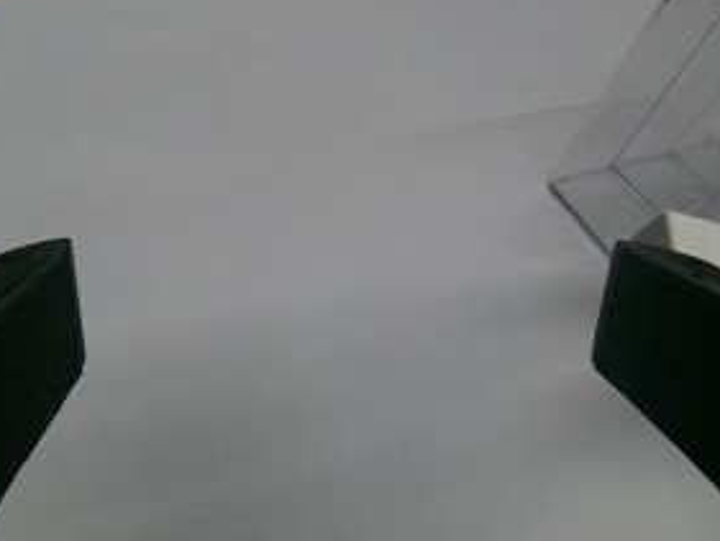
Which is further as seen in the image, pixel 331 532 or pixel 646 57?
pixel 646 57

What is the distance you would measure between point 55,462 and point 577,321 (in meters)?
0.19

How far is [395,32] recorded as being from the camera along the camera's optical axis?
0.34 meters

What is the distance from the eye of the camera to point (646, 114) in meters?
0.23

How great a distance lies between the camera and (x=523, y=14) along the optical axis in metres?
0.38

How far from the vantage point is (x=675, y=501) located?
0.19 metres

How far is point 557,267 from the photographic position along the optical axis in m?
0.24

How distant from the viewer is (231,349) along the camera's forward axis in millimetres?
190

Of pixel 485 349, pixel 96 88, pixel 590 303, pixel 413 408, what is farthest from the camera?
pixel 96 88

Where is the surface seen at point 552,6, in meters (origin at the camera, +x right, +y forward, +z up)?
(0.132, 0.394, 0.183)

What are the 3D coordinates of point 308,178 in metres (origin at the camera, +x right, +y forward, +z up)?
(-0.023, 0.248, 0.041)

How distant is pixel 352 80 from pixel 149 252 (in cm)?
15.3

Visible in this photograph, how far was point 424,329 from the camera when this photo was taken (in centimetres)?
21.1

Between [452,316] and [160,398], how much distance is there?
111 mm

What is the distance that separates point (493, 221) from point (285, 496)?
14.9 centimetres

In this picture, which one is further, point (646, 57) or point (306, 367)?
point (646, 57)

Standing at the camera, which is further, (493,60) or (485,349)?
(493,60)

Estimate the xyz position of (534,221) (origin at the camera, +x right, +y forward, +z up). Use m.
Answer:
(0.078, 0.259, 0.022)

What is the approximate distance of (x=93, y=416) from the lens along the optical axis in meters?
0.17

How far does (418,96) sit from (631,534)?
21.8 centimetres

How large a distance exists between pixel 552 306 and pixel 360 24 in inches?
8.21

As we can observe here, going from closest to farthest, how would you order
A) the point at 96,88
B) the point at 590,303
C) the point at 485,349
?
the point at 485,349, the point at 590,303, the point at 96,88

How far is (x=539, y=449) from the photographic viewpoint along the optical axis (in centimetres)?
19.2
